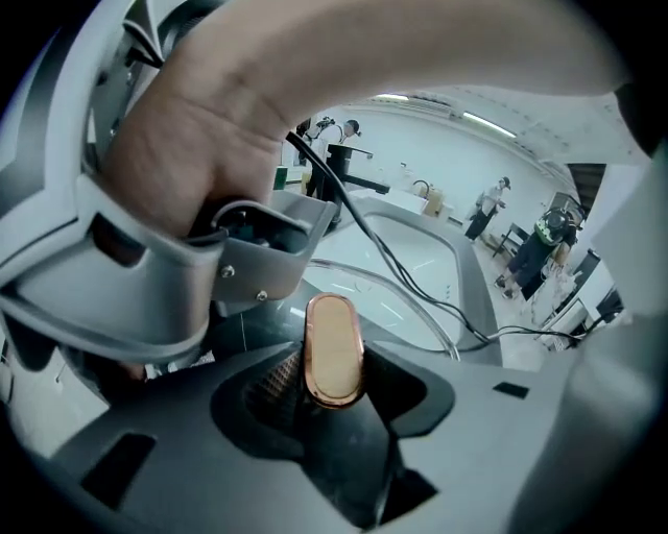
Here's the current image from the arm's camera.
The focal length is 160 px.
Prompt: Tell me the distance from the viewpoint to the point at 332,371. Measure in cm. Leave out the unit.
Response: 6.5

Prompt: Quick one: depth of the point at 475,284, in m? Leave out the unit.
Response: 0.286

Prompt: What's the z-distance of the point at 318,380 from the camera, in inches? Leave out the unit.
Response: 2.4

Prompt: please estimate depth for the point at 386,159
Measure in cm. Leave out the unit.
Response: 401.8

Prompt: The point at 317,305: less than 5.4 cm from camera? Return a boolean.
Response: False

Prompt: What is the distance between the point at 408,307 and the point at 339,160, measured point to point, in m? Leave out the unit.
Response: 0.318

